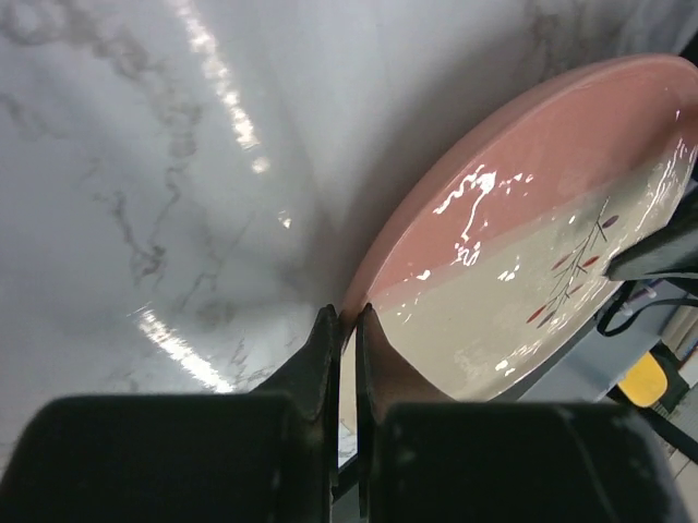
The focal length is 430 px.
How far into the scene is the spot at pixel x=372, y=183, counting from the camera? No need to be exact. 14 cm or so.
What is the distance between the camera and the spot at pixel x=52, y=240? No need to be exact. Roughly 9 cm from the viewpoint.
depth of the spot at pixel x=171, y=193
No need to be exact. Around 10 cm.
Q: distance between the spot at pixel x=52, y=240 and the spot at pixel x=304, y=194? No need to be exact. Around 6 cm, point to point.
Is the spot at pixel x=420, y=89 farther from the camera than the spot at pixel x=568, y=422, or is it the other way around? It's the spot at pixel x=420, y=89.
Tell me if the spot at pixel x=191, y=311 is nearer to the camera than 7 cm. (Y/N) N.
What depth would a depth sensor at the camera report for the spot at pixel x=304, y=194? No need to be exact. Its depth is about 13 cm.
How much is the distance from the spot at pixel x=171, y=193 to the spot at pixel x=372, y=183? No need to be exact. ~6 cm
